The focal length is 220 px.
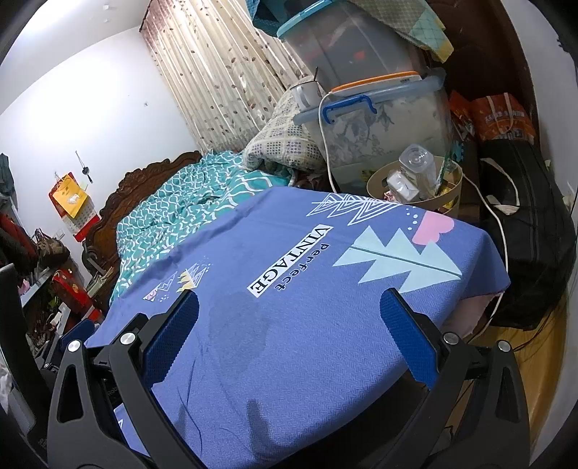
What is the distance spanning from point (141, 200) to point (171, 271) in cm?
183.7

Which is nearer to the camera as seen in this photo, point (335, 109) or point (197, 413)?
point (197, 413)

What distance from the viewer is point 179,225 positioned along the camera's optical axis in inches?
42.10

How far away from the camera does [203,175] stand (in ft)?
6.353

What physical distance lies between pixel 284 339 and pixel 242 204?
20.41 inches

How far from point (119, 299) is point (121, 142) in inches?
83.66

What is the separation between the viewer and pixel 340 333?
0.679 feet

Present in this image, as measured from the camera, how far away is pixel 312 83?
0.568 metres

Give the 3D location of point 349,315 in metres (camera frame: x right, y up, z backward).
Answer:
(0.065, -0.089, -0.221)

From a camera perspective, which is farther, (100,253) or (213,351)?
(100,253)

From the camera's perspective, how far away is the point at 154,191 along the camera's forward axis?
202.7 cm

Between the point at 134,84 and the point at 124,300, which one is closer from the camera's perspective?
the point at 124,300

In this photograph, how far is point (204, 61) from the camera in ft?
4.753

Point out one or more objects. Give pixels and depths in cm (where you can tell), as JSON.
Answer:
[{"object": "tan round bin", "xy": [451, 195], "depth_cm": 31.8}, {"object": "clear storage box", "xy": [379, 126]}, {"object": "clear plastic bottle", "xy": [419, 170]}, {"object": "white cable", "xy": [325, 144]}]

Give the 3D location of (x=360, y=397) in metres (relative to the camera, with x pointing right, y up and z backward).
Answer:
(0.061, -0.141, -0.144)

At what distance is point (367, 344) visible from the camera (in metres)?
0.182

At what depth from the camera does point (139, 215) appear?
69.32 inches

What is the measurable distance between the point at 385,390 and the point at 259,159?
3.016ft
